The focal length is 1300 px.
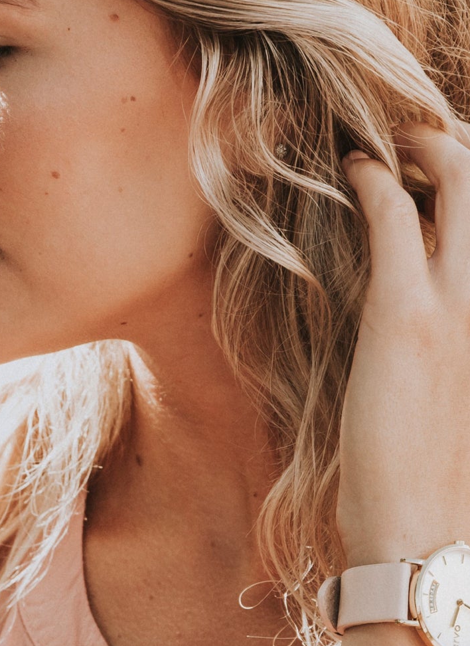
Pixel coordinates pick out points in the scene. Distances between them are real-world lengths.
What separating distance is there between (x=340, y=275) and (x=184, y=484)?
46 cm

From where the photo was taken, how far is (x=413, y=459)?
1.66 metres

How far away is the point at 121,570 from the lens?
2141 mm

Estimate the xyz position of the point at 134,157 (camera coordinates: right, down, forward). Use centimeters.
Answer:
(-14, -23, 179)

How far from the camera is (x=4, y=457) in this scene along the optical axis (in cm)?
226

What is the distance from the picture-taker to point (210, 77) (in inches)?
69.7

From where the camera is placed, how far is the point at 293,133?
189 cm

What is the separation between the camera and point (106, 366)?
2250mm

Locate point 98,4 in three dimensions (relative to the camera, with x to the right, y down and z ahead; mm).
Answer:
(-185, -431, 1743)

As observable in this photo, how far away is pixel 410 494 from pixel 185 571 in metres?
0.57

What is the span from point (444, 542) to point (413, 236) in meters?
0.40

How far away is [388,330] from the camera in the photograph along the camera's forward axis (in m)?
1.71

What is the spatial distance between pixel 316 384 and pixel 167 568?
425mm

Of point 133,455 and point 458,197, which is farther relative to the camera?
point 133,455

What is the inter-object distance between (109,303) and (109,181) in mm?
175

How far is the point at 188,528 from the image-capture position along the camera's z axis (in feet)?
6.95

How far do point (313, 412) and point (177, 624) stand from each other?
1.41ft

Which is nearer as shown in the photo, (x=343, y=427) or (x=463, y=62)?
(x=343, y=427)

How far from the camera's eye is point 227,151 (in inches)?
72.8

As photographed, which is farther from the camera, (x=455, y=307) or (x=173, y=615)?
(x=173, y=615)

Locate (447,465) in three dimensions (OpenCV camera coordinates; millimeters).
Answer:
(269, 180, 1665)
